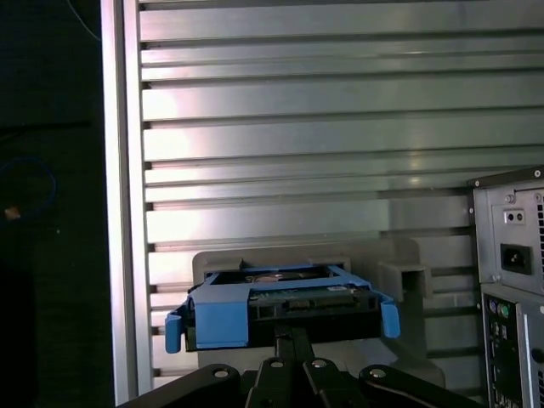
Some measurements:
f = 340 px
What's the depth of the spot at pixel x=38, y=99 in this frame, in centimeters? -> 112.6
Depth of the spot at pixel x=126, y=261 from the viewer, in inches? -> 12.7
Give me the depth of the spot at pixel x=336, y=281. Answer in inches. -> 8.3
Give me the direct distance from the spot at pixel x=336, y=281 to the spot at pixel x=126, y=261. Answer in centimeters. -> 21.3
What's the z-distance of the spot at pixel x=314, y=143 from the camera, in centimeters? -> 33.1
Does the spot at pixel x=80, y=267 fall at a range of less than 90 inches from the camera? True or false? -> true
